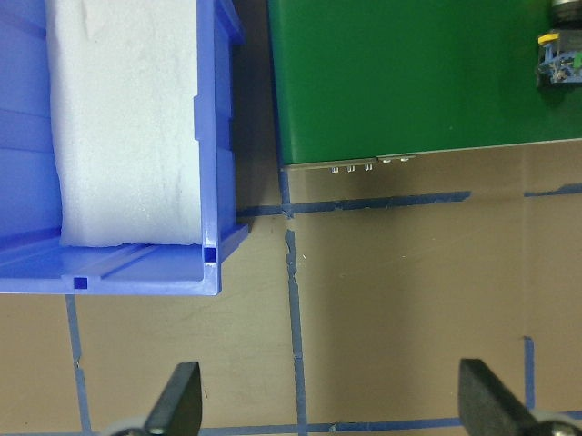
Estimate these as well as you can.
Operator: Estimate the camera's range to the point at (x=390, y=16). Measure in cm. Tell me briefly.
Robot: 34.0cm, roughly.
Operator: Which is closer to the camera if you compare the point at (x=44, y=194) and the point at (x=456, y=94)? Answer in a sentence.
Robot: The point at (x=456, y=94) sits closer.
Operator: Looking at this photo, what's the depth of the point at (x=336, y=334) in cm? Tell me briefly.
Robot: Around 44.4cm.
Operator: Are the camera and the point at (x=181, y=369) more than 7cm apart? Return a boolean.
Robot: true
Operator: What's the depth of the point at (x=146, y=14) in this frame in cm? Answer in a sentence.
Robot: The point at (x=146, y=14) sits about 38.7cm away.
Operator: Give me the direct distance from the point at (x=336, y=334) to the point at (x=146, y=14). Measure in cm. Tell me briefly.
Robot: 36.4cm or so.
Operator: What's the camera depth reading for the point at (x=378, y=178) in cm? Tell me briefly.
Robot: About 42.4cm.
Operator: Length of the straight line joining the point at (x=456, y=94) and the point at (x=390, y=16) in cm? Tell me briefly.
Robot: 8.2cm or so.
